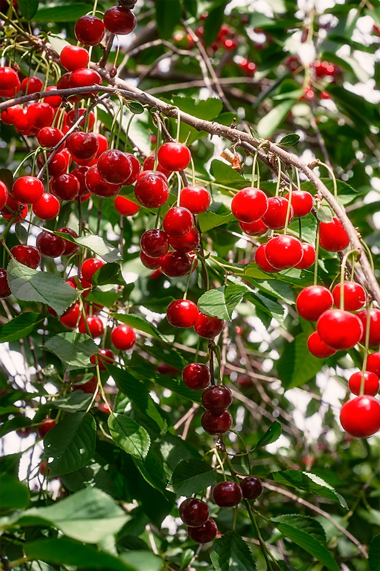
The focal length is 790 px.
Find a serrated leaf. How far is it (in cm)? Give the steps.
Position in the image: (40, 286)
Edges: (7, 272), (73, 301)
Apparent size = sqrt((73 - 7)^2 + (301 - 272)^2) = 72 px
Physical size: about 3.8 cm
Depth = focal length * physical size / apparent size = 790 * 3.8 / 72 = 41.7 cm
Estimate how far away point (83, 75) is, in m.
0.467
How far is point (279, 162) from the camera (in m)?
0.416
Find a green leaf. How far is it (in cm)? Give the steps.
Position in the image: (307, 484)
Edges: (272, 471), (345, 501)
Apparent size = sqrt((345 - 272)^2 + (501 - 471)^2) = 79 px
Physical size: about 4.5 cm
Depth = focal length * physical size / apparent size = 790 * 4.5 / 79 = 45.0 cm
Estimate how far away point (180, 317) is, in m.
0.462
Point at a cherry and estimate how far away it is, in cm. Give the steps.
Position in the image: (339, 329)
Edges: (317, 322), (361, 335)
Apparent size = sqrt((361 - 317)^2 + (335 - 322)^2) = 46 px
Physical size: about 2.1 cm
Depth = focal length * physical size / apparent size = 790 * 2.1 / 46 = 36.1 cm
